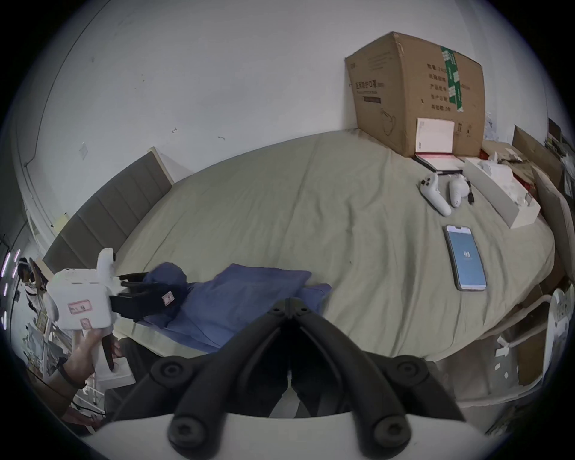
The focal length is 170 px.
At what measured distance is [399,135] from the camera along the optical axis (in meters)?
0.502

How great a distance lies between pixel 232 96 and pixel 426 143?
109.0 centimetres

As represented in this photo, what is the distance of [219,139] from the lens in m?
1.025

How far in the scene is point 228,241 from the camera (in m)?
0.404

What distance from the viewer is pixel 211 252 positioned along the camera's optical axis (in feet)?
1.276

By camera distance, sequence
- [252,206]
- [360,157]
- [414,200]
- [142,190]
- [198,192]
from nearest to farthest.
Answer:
[414,200] → [252,206] → [360,157] → [198,192] → [142,190]

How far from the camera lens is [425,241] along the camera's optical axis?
0.255 meters

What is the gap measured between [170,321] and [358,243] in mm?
357

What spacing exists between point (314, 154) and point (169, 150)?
114.1 cm

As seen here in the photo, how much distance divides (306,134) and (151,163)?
117.3 centimetres

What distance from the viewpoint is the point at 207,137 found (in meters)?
1.006

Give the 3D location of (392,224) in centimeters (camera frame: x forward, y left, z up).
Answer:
(30.8, -21.5, 1.3)

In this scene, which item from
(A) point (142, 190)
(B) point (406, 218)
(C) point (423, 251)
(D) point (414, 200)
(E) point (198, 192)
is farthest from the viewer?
(A) point (142, 190)

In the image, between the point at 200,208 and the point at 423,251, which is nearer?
the point at 423,251

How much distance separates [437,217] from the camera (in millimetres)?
285

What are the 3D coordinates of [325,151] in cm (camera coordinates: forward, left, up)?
(69.2, -17.0, 35.2)

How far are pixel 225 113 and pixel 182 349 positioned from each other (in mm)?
1219

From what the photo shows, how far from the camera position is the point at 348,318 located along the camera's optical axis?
0.689ft

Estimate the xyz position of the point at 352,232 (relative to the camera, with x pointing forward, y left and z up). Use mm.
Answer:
(321, -129, -5)

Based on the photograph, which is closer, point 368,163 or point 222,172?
point 368,163

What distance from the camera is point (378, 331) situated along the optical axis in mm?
182

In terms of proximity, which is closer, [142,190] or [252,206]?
[252,206]

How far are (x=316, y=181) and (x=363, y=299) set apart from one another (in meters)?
0.376
